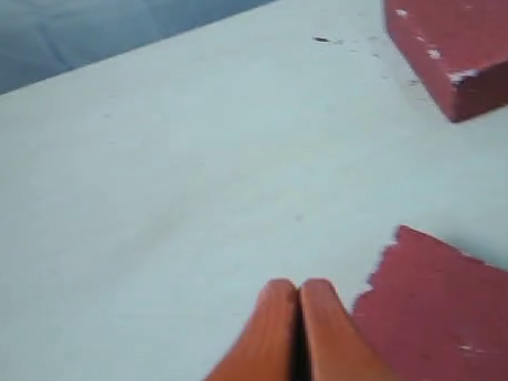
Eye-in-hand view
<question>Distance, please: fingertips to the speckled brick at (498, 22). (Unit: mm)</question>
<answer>344 mm</answer>
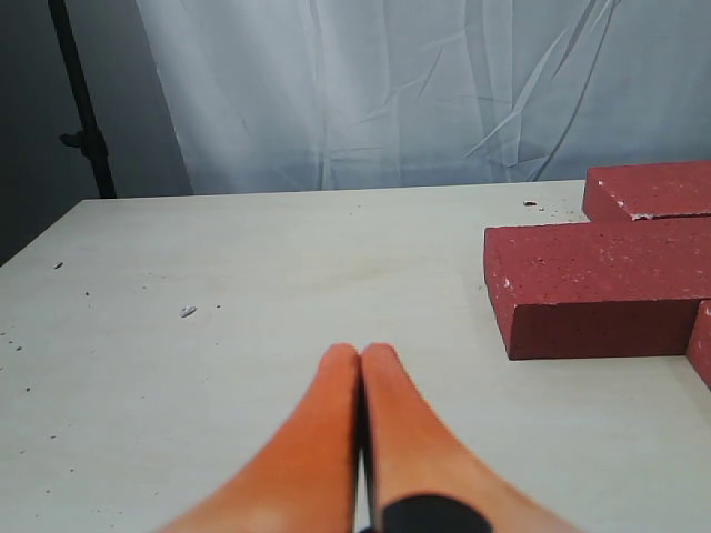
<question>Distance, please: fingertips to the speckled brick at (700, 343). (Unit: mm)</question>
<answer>349 mm</answer>
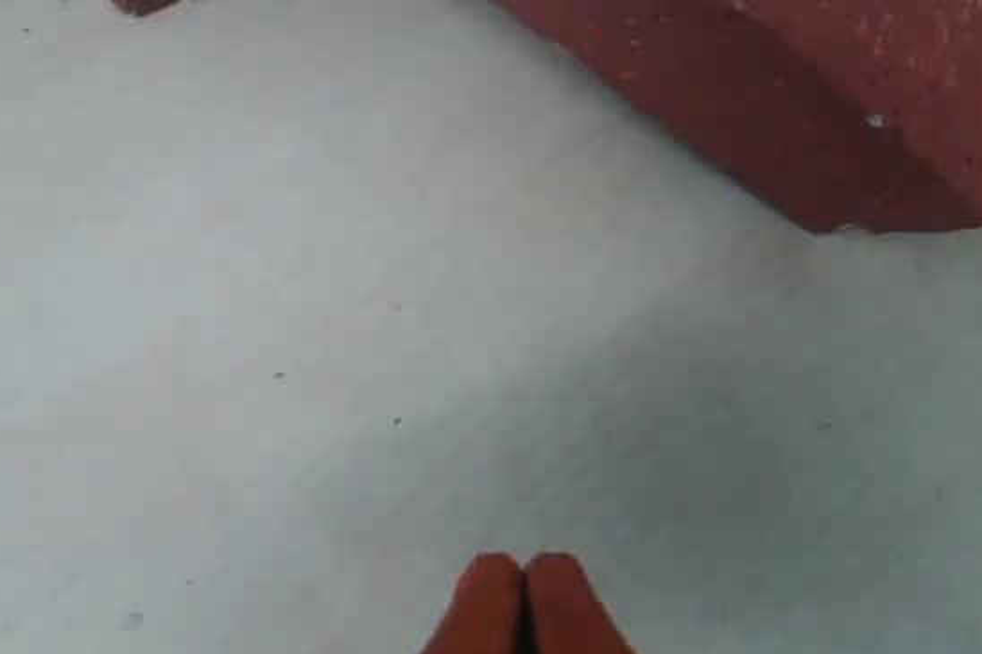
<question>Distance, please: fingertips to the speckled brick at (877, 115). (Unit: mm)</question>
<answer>114 mm</answer>
